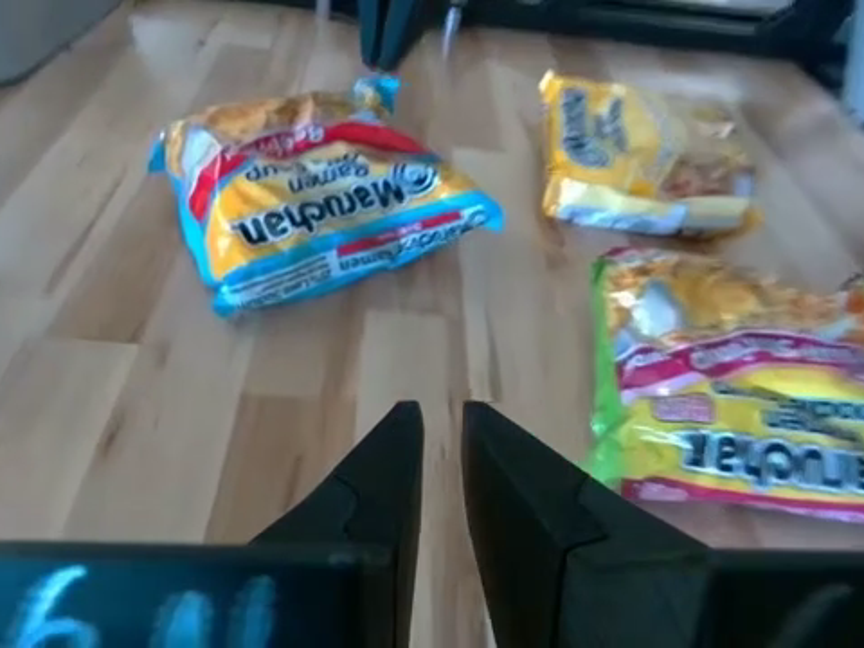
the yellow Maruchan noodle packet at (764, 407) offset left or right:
Right by 12 cm
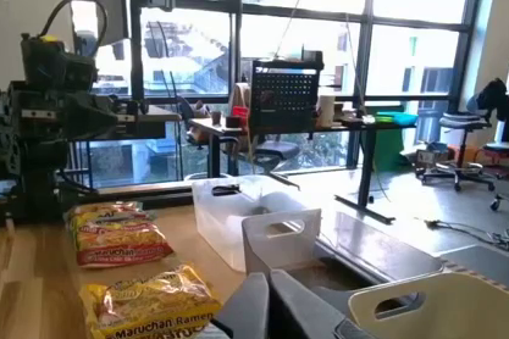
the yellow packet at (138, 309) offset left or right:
Left by 10 cm
